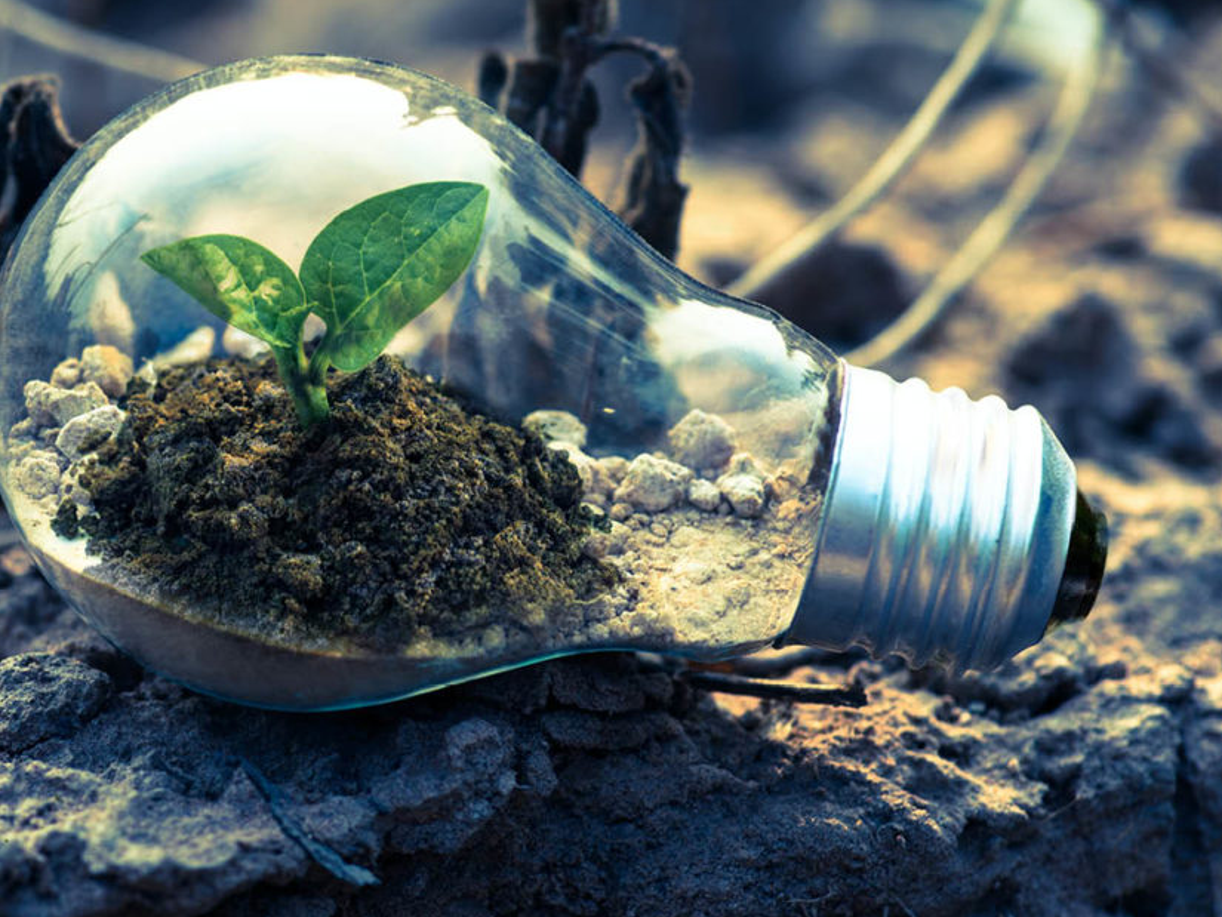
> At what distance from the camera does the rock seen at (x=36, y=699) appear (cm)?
19.7cm.
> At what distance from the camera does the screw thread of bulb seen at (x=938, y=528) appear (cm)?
19.1cm.
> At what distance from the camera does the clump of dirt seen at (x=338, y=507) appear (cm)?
18.8cm.
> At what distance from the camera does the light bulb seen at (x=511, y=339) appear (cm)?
20.5cm.
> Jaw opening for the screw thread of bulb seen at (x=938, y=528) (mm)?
26mm.
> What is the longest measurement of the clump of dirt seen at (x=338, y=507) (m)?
0.050m.
